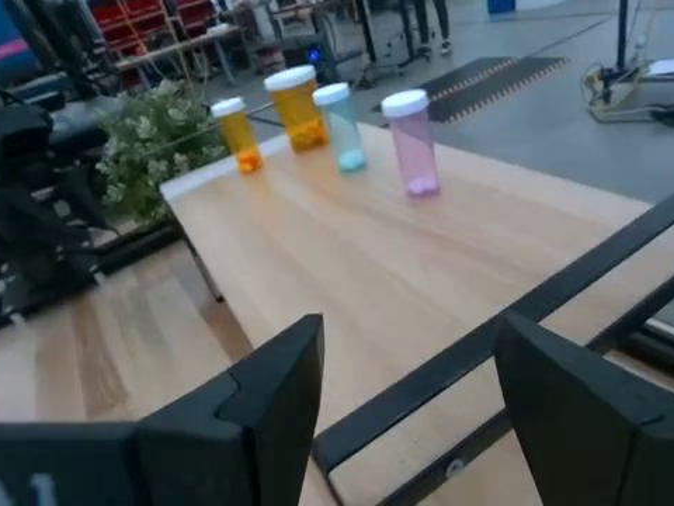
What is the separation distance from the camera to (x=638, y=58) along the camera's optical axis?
2947mm

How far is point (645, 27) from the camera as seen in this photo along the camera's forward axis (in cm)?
334.7

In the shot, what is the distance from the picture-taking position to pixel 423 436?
0.497ft

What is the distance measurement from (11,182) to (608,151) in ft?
7.766

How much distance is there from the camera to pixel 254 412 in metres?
0.062

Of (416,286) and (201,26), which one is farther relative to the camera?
(201,26)

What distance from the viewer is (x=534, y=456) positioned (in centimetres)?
8.3

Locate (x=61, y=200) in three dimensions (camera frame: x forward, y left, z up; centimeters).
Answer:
(53.1, 30.8, 5.9)

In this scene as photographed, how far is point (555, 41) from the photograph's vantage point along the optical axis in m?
3.917

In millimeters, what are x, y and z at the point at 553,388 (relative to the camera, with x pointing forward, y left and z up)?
(75, -38, -23)

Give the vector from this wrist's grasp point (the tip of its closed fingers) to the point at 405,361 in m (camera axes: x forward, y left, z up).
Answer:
(0.074, -0.009, -0.025)

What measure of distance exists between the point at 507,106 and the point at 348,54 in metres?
2.184

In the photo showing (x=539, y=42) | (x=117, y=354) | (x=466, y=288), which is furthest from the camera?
(x=539, y=42)

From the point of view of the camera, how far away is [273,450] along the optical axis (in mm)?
68

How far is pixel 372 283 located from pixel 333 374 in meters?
0.060

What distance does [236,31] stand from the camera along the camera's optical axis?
5.094m

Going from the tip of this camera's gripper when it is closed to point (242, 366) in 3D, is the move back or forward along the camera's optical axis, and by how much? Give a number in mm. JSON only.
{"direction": "back", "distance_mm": 31}

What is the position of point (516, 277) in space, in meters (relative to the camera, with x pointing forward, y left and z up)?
(0.206, -0.084, -0.012)

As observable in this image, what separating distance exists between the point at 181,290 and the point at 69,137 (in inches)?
23.80

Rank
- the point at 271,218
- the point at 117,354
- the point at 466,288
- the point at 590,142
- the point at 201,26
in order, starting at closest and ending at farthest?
the point at 466,288 → the point at 271,218 → the point at 117,354 → the point at 590,142 → the point at 201,26

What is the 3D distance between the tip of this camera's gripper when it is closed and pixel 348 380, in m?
0.083

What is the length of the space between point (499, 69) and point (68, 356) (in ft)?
12.727

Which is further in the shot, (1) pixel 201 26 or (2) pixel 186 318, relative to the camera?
(1) pixel 201 26

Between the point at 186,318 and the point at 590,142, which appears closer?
the point at 186,318

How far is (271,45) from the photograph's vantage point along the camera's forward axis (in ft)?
16.609

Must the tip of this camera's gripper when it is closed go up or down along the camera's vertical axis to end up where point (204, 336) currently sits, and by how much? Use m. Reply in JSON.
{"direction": "down", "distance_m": 0.069}

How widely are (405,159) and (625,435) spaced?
24.9 cm
